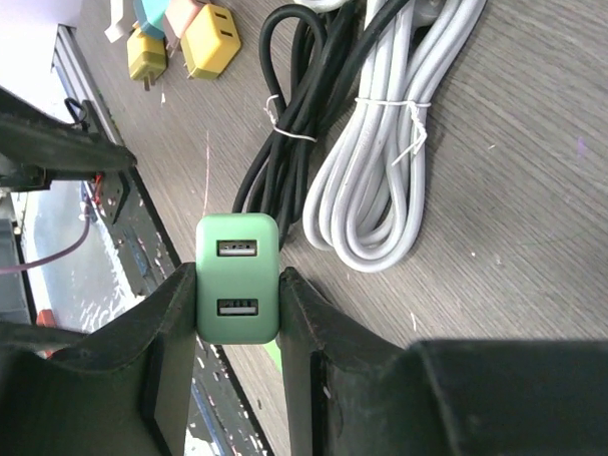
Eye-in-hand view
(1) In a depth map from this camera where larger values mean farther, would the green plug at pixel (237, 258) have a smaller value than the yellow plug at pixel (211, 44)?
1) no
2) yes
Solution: 2
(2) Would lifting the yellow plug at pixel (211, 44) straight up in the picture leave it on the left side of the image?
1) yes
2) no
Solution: 1
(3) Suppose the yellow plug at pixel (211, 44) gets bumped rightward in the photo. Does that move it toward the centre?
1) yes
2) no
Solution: 1
